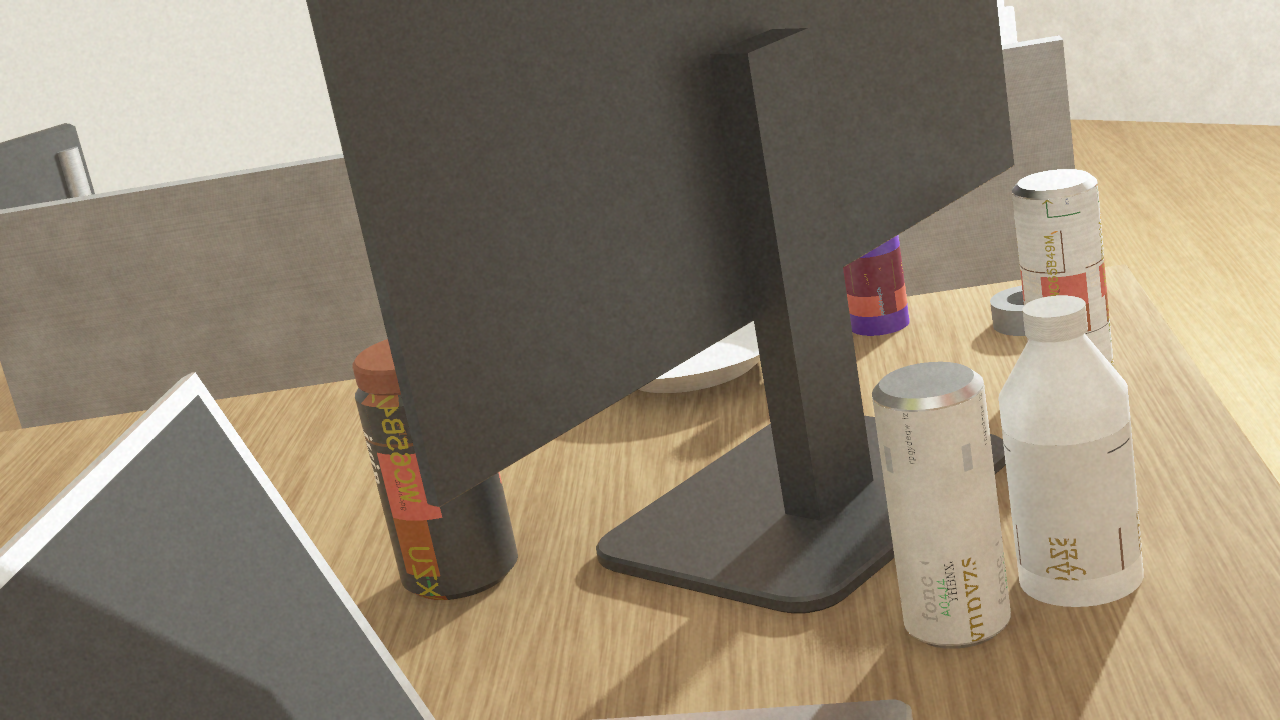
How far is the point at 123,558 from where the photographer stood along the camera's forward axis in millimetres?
683

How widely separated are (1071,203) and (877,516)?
0.820ft

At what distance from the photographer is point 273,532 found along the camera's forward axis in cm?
78.6

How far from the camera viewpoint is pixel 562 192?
2.741 ft

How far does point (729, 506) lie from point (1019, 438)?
0.737 ft

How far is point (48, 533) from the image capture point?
65.2cm

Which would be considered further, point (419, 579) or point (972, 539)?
point (419, 579)

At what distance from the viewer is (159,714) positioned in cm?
66.1

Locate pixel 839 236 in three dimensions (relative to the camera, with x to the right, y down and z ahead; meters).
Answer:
(0.117, -0.073, 1.014)

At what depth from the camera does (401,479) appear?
37.94 inches

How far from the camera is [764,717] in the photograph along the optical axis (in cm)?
79.7

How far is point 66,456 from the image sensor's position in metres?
1.340

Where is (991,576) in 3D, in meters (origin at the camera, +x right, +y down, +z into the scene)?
(0.170, 0.105, 0.835)

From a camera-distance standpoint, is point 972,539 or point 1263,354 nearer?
point 972,539

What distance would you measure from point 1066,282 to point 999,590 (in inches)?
12.29

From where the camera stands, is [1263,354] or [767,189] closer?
[767,189]

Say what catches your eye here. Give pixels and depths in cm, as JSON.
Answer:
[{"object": "monitor", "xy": [658, 238], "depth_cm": 89.2}, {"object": "can", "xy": [1063, 245], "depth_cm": 108.2}]

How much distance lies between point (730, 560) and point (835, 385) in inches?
4.59
